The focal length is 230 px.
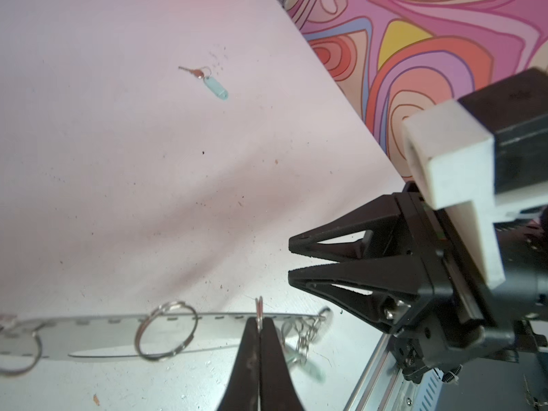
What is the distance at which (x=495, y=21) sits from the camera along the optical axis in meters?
0.440

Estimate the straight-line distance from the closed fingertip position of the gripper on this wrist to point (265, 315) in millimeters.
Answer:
223

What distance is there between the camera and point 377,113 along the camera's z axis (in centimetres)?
63.9

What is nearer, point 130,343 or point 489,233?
point 489,233

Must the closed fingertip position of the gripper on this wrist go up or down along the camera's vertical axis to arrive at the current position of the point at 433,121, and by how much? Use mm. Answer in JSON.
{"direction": "up", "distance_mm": 81}

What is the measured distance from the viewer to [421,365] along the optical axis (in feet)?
1.232

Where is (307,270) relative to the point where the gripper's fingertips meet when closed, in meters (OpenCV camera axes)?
(0.030, -0.009, 0.064)

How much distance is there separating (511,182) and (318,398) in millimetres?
324

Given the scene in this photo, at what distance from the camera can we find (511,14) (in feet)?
1.395

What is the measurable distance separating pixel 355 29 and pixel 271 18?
0.699 feet

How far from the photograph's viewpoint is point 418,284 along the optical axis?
0.127 metres

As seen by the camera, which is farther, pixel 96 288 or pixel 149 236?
pixel 149 236

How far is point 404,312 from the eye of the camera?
14.6 centimetres

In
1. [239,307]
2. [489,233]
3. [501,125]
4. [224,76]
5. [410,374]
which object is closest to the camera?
[501,125]

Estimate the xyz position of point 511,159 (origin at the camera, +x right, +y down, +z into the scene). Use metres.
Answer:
(0.079, -0.015, 0.083)

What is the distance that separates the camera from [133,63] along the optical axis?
1.097ft

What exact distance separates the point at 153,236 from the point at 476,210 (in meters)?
0.288

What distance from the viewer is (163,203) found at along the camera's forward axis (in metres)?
0.288

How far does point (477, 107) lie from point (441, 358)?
0.417ft

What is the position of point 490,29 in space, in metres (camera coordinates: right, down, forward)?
(0.398, -0.304, 0.449)

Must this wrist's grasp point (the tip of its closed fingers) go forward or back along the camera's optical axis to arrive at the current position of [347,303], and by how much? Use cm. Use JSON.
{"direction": "forward", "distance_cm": 7.2}

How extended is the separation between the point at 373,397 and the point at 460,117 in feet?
1.287

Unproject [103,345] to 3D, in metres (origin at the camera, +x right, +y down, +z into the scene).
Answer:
(-0.168, 0.129, 0.216)

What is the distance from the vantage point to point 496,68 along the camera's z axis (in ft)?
1.523

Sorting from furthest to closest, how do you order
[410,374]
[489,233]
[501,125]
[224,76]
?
[224,76]
[410,374]
[489,233]
[501,125]

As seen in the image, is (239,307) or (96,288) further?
(239,307)

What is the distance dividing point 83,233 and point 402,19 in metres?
0.701
